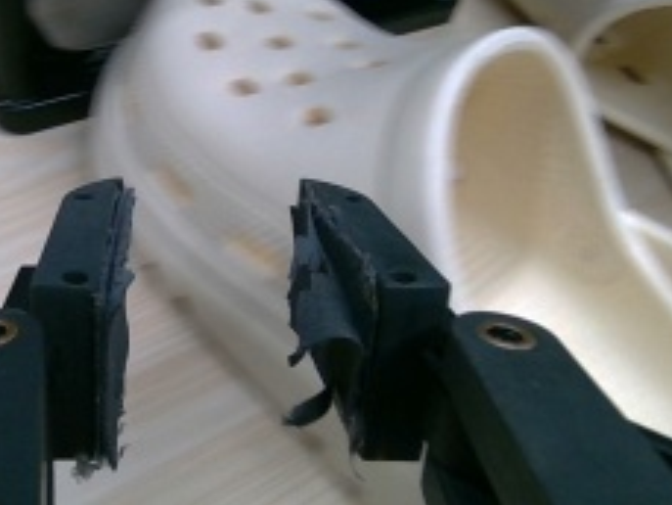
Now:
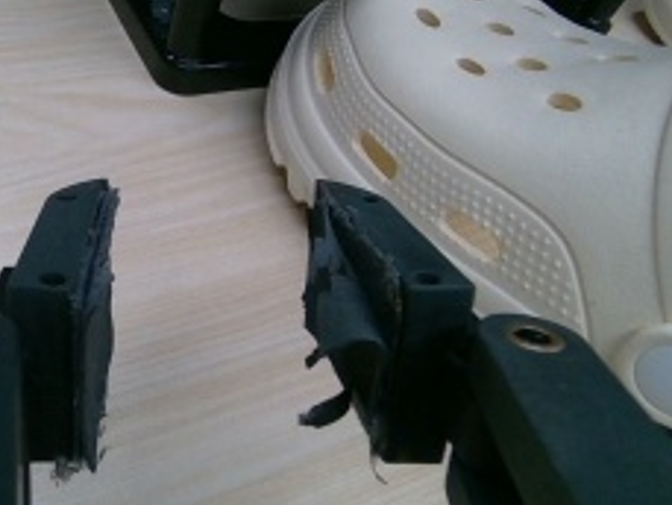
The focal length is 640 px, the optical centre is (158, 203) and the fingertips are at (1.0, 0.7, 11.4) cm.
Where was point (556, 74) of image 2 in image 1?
[315, 88]
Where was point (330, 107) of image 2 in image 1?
[134, 137]
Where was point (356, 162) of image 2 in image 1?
[158, 191]
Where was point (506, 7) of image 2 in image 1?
[288, 17]
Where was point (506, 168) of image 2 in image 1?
[268, 188]
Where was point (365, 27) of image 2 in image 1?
[151, 59]
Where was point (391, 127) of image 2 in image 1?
[178, 155]
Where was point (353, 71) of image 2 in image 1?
[144, 103]
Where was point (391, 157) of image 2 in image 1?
[182, 183]
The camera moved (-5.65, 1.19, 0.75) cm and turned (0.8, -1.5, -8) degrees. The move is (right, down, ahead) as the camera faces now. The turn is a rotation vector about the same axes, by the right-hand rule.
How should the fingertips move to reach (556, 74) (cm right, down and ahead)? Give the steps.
Match in image 1: (315, 88)
Lens distortion: small
With the camera's turn undone = (315, 88) rotated by (-0.8, 1.5, 8) degrees = (346, 121)
Shift in x = 346 - 556 = -210 px
Pixels from centre = 346 - 158 = 188 px
Depth = (focal length * move right - pixels from centre * move ahead) / shift = (640 * (-5.65) - 188 * 0.75) / (-210) = (-3616 - 141) / (-210) = -3757 / (-210) = 17.9 cm
Right of the camera = (x - centre x) * depth / focal length = (556 - 158) * 17.9 / 640 = 11.1 cm
Down from the camera = (y - centre y) * depth / focal length = (74 - 203) * 17.9 / 640 = -3.6 cm
From the fingertips = (right, down, depth) - fingertips = (11.1, -3.6, 17.9) - (1.0, 0.7, 11.4) = (10.1, -4.3, 6.5) cm
Between the fingers? no
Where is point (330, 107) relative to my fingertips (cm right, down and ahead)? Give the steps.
Match in image 1: (134, 137)
Lens distortion: small
With the camera's turn undone = (134, 137) rotated by (-0.8, 1.5, 8) degrees = (160, 144)
Shift in x = 160 - 330 = -170 px
Pixels from centre = 160 - 158 = 2 px
Depth = (focal length * move right - pixels from centre * move ahead) / shift = (640 * (-5.65) - 2 * 0.75) / (-170) = (-3616 - 1.5) / (-170) = -3617.5 / (-170) = 21.3 cm
Right of the camera = (x - centre x) * depth / focal length = (330 - 158) * 21.3 / 640 = 5.7 cm
Down from the camera = (y - centre y) * depth / focal length = (107 - 203) * 21.3 / 640 = -3.2 cm
From the fingertips = (right, down, depth) - fingertips = (5.7, -3.2, 21.3) - (1.0, 0.7, 11.4) = (4.7, -3.9, 9.9) cm
Between the fingers? no
